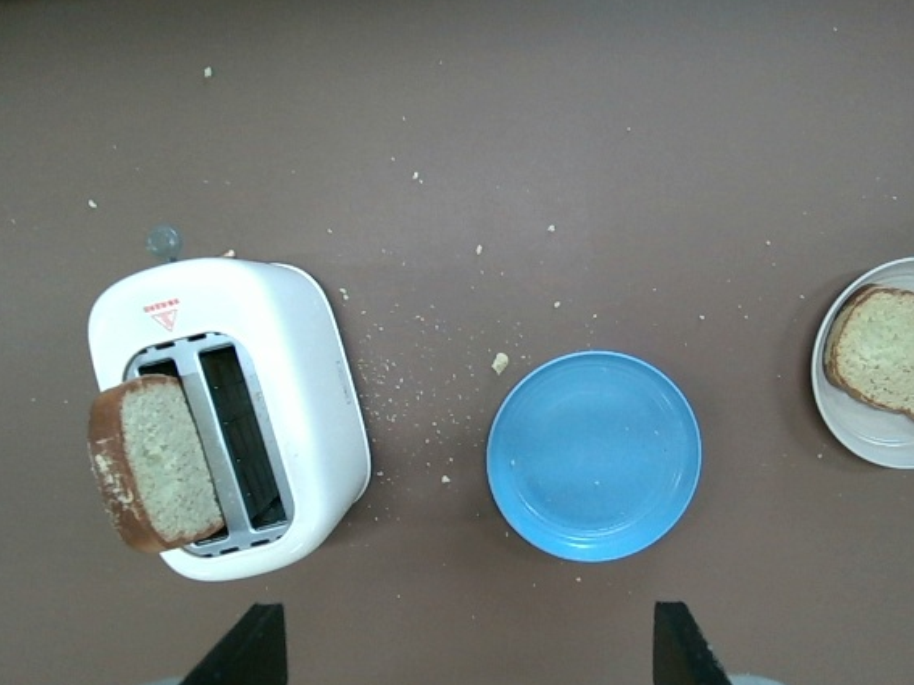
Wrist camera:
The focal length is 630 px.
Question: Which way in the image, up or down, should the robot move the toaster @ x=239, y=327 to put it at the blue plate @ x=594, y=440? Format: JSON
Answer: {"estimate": "down"}

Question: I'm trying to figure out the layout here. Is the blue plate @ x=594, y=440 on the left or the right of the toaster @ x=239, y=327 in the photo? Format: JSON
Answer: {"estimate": "right"}

